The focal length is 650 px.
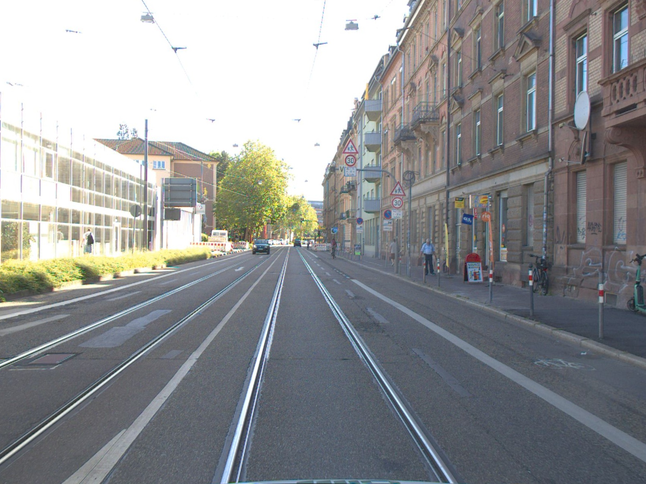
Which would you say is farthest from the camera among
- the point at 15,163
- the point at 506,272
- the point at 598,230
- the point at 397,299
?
the point at 15,163

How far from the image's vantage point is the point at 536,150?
68.9ft

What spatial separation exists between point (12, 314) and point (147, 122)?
42140 mm

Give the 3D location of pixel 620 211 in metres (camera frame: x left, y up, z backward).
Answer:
(-7.33, 0.73, -16.17)

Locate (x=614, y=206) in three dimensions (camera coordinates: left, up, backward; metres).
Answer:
(-7.27, 0.85, -16.36)

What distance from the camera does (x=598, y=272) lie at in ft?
54.5

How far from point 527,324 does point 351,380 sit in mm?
7136

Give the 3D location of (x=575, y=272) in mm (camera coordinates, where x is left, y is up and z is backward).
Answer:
(-6963, -798, -18119)

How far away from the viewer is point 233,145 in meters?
52.8

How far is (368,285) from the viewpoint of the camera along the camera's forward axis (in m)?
23.5

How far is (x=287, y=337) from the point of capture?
411 inches

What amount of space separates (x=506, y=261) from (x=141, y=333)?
55.2 ft

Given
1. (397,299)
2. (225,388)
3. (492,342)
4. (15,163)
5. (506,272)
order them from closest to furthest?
1. (225,388)
2. (492,342)
3. (397,299)
4. (506,272)
5. (15,163)

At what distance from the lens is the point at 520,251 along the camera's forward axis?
2231cm

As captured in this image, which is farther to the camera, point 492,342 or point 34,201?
point 34,201

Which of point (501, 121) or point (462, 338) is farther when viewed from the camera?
point (501, 121)

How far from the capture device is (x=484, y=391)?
22.7 feet

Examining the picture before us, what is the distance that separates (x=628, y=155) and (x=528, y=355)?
8022mm

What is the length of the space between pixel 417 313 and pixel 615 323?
13.3 ft

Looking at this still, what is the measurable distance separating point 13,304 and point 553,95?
51.7 feet

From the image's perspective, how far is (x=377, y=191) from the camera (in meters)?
60.6

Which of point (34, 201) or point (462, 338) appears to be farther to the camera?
point (34, 201)

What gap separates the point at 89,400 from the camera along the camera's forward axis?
6116 millimetres
